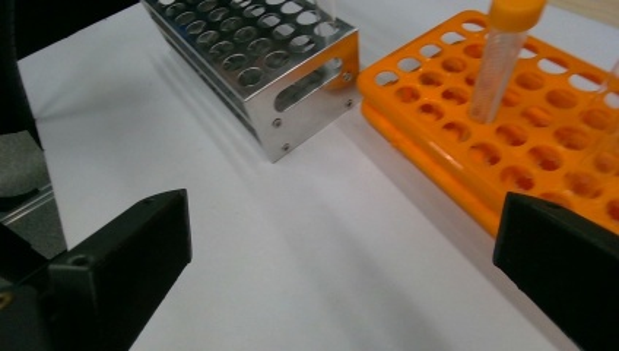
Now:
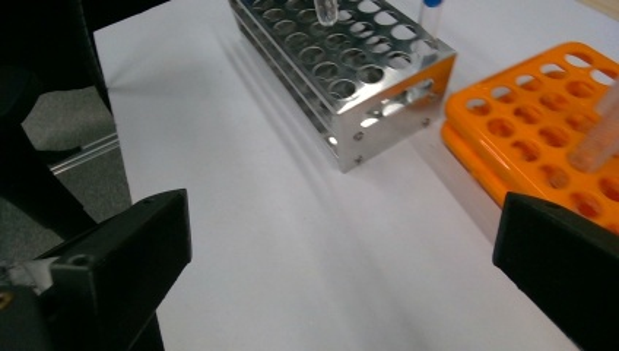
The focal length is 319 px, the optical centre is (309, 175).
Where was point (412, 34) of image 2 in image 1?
[316, 18]
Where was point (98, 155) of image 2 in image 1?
hidden
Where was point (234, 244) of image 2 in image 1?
hidden
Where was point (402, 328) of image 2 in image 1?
[337, 304]
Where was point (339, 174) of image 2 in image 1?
[269, 165]
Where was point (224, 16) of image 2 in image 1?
[152, 31]
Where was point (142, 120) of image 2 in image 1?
[71, 142]
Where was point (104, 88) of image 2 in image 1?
[32, 120]
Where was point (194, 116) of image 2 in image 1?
[125, 130]
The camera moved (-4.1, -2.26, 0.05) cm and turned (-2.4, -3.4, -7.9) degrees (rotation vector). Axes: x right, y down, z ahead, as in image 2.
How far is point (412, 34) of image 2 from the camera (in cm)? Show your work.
In image 1: (316, 18)
Lens distortion: small
Without the rotation = (316, 18) rotated by (2.4, 3.4, 7.9) degrees = (358, 4)
Parallax in x = 358 - 412 = -54 px
Pixels from centre = 358 - 309 = 49 px
Depth = (focal length * move right - pixels from centre * move ahead) / parallax = (319 * (-4.1) - 49 * 0.05) / (-54) = (-1307.9 - 2.45) / (-54) = -1310.35 / (-54) = 24.3 cm
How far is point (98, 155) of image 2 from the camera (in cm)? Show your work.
In image 1: hidden, so can't triangulate
Depth by eye ~ 122.8 cm
